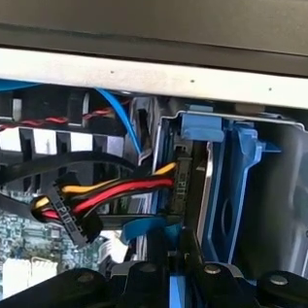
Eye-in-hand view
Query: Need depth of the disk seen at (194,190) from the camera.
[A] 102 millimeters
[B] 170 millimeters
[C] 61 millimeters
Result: B
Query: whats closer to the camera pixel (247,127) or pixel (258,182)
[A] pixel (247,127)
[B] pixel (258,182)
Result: A
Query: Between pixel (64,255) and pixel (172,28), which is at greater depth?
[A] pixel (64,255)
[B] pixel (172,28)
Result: A
